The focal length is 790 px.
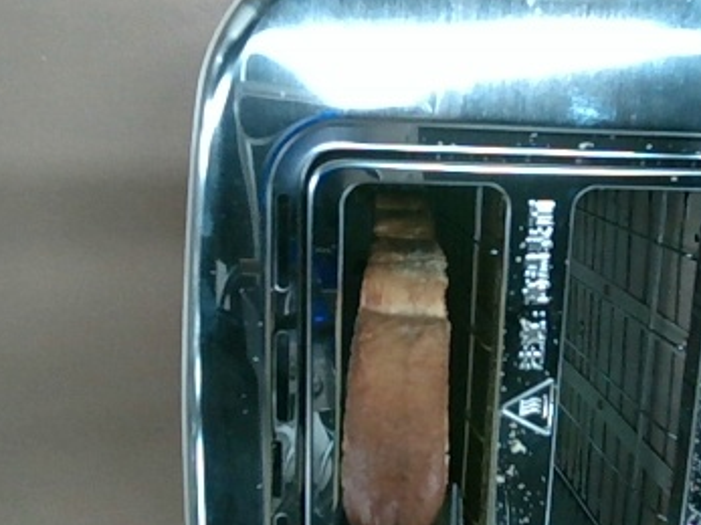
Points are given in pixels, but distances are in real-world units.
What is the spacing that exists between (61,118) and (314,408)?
20.9 centimetres

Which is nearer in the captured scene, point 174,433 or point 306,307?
point 306,307

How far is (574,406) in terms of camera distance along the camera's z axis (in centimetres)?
23.7

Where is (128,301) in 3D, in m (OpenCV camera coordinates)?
(-0.094, 0.017, 0.351)

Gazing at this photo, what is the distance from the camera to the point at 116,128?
13.12 inches

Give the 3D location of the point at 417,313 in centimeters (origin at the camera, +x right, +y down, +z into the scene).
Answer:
(1.4, 1.0, 15.8)

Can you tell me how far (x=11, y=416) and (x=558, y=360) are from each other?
0.268 m

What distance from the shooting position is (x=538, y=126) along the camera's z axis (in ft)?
0.532

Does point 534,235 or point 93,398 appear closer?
point 534,235

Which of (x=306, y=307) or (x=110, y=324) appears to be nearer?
(x=306, y=307)

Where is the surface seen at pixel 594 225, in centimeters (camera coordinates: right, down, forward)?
(6.5, -1.0, 20.3)

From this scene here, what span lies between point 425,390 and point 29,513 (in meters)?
0.292

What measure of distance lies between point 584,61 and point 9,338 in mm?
281

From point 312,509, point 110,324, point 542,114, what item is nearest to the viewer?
point 542,114

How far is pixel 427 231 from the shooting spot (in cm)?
17.5

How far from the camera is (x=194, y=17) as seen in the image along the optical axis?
32.5 cm

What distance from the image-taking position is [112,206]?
34.1 cm

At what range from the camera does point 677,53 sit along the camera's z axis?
0.161m

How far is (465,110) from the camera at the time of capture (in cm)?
16.0

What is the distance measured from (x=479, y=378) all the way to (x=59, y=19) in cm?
23.5

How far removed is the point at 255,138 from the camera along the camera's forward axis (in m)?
0.160

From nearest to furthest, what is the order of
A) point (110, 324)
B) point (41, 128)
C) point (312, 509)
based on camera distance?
point (312, 509)
point (41, 128)
point (110, 324)

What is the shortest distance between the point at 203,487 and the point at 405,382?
65 millimetres
